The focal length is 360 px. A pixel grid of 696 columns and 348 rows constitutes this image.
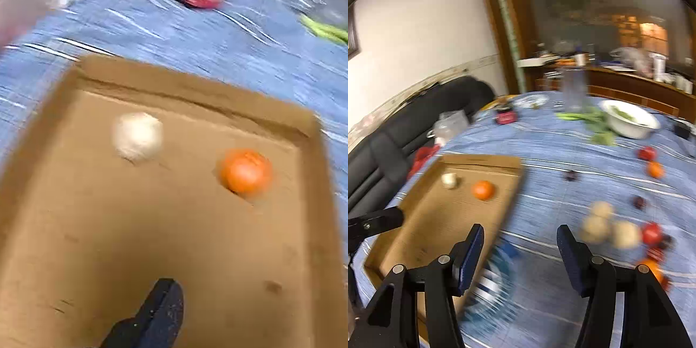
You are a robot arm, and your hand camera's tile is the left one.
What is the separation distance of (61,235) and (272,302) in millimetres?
137

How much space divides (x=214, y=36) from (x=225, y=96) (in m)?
0.118

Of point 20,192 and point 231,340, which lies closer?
point 231,340

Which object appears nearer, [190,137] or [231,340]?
[231,340]

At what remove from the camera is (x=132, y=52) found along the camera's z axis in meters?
0.328

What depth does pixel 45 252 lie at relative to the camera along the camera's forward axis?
0.209m

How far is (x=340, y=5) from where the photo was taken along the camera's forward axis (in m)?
0.427

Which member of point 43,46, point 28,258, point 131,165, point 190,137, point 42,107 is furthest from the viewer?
point 43,46

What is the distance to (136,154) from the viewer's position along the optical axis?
0.257 meters

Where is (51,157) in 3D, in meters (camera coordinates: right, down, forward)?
(-0.090, -0.012, 0.253)

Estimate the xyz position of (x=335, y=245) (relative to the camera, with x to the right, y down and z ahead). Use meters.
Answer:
(0.099, 0.045, 0.208)

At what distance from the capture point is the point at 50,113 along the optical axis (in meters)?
0.250

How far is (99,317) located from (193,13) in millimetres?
334

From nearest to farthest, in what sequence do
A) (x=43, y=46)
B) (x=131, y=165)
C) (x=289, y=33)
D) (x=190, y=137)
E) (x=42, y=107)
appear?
(x=42, y=107)
(x=131, y=165)
(x=190, y=137)
(x=43, y=46)
(x=289, y=33)

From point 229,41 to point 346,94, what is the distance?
0.142m

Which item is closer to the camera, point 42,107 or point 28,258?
point 28,258

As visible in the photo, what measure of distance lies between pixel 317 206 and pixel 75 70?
0.701 feet

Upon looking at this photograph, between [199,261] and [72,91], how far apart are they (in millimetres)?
165

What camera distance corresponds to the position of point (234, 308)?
20.4cm

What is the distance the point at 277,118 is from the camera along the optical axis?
11.30 inches

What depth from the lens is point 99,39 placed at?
0.332m

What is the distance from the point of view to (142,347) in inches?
3.43

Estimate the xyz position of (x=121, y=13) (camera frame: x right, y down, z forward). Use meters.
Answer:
(-0.066, -0.168, 0.363)
